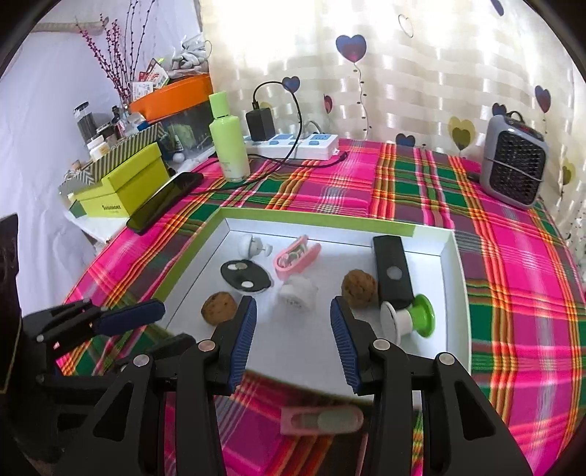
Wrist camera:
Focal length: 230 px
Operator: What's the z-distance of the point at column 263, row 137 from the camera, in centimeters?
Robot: 42 cm.
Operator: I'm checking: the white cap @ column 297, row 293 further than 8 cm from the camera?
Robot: Yep.
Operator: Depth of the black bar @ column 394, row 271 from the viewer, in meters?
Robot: 0.16 m.
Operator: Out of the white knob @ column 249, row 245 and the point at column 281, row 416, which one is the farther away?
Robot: The white knob @ column 249, row 245.
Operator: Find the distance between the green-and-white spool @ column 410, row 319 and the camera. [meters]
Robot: 0.13 m.
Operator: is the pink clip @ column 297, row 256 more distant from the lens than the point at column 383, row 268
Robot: Yep.
